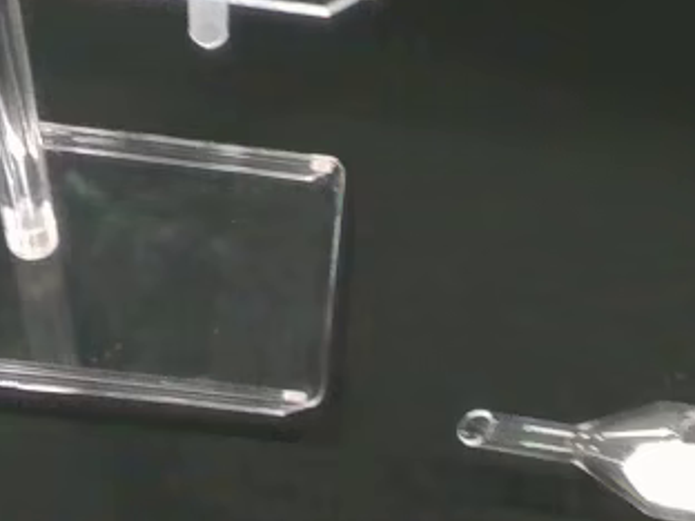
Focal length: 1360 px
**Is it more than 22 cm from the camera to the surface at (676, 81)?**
yep

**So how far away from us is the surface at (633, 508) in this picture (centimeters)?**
42.6 cm

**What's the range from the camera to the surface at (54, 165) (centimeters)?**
46.9 cm

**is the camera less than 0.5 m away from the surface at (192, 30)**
yep

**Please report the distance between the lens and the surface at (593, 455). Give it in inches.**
16.8 in

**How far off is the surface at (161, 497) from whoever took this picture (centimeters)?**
41.4 cm

